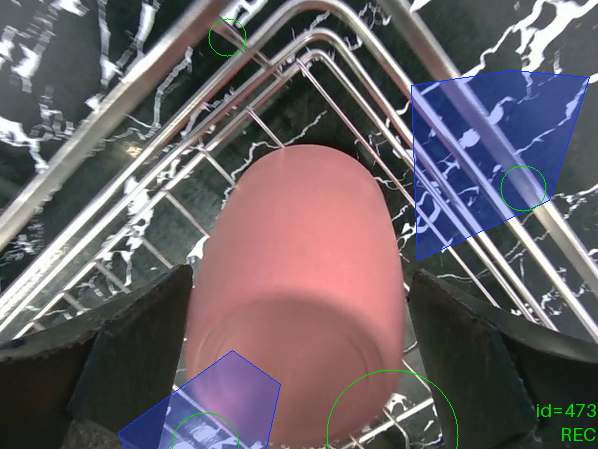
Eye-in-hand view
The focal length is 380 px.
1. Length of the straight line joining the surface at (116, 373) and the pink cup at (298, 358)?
4.4cm
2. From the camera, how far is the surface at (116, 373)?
9.0cm
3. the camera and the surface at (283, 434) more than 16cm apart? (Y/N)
N
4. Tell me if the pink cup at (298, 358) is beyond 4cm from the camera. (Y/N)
Y
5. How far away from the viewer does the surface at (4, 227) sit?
22.7cm
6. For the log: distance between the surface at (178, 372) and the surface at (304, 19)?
23.3cm
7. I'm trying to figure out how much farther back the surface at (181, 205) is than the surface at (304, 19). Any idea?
3.6cm
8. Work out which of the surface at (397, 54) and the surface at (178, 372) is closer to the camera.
the surface at (397, 54)
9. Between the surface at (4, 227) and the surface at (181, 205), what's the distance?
11.2cm
